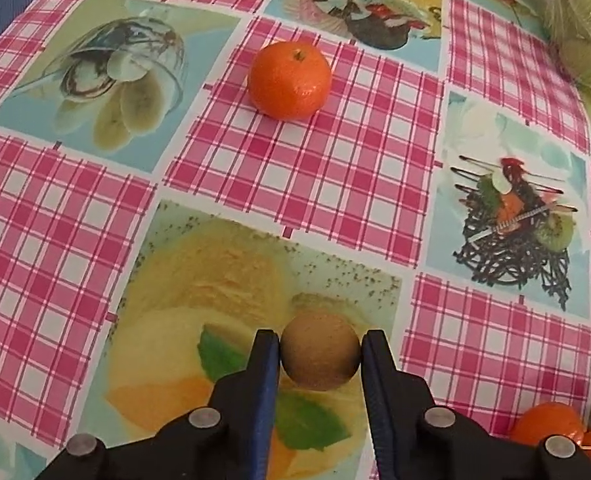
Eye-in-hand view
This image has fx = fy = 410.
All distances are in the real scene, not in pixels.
The distance of the spot at pixel (93, 270) from the spot at pixel (447, 336) is about 158 mm.
The distance of the spot at pixel (228, 287) from the spot at pixel (59, 289) is about 75 mm.
The distance of the spot at pixel (513, 35) from the spot at pixel (285, 287) is about 281 mm.
The estimated depth of the spot at pixel (228, 287) from the camera is 163 mm.
The distance between the lens and the spot at pixel (447, 336) is 170 mm.
In this image, the depth of the spot at pixel (59, 289) is roughly 151 mm.
The spot at pixel (513, 35) is farther from the camera than the spot at pixel (93, 270) by 111 mm.
